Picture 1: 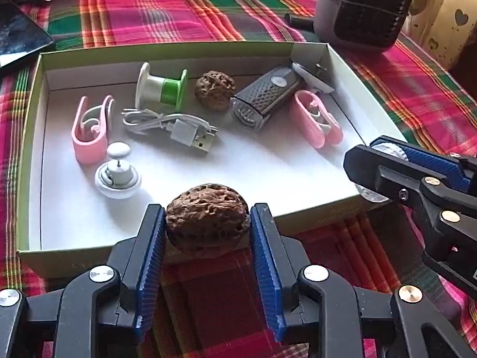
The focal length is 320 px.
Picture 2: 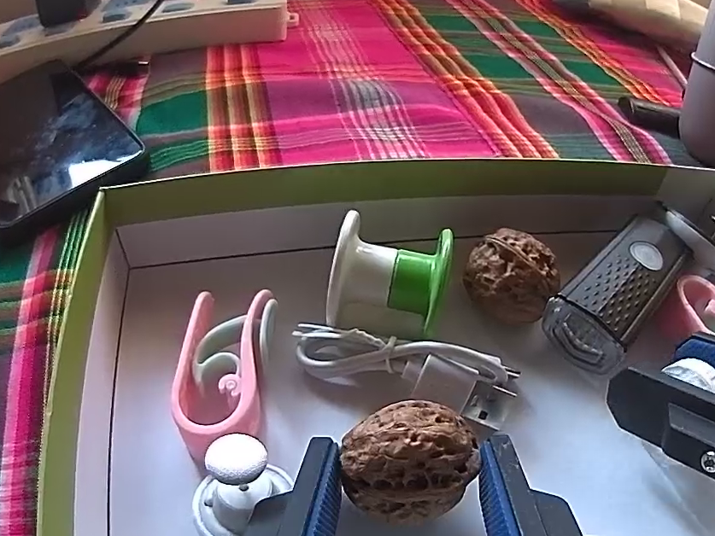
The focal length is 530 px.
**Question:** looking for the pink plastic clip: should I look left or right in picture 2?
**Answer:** left

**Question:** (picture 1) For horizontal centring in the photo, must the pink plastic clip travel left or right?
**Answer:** left

